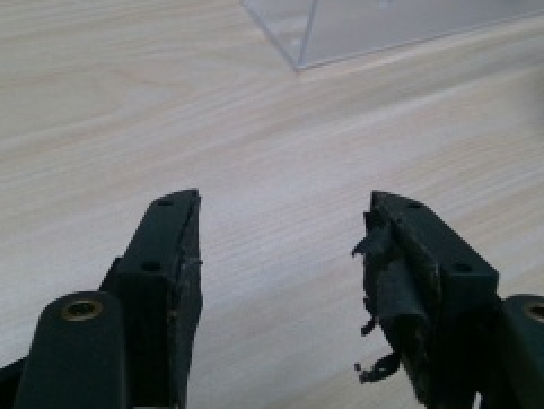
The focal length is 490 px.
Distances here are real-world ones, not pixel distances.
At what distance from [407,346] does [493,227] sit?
0.400 feet

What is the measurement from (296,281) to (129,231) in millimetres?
58

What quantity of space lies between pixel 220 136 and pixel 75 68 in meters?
0.072

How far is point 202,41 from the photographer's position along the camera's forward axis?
22.8 centimetres

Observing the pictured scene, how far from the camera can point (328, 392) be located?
0.469 ft

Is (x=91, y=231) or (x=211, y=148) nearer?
(x=91, y=231)

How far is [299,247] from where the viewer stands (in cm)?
17.0

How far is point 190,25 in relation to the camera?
234mm

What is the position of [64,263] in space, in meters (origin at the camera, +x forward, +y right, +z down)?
(0.152, -0.067, 0.019)

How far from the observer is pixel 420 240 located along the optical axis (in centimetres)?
8.5

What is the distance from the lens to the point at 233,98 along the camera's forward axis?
0.209 meters

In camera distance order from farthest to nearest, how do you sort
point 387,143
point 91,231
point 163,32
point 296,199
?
point 163,32 → point 387,143 → point 296,199 → point 91,231

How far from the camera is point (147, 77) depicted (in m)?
0.208

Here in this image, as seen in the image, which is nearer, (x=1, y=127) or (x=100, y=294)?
(x=100, y=294)

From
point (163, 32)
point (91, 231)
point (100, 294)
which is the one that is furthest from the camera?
point (163, 32)

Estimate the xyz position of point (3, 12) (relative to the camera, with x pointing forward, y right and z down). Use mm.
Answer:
(220, -125, -90)

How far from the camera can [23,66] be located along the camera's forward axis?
0.659ft

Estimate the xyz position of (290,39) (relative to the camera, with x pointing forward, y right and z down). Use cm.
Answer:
(23.5, 0.8, -7.9)

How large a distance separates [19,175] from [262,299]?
3.82 inches

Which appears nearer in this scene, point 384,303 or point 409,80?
point 384,303

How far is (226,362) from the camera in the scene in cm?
14.3

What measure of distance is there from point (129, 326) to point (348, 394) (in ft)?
0.295

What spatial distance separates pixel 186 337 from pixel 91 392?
31mm
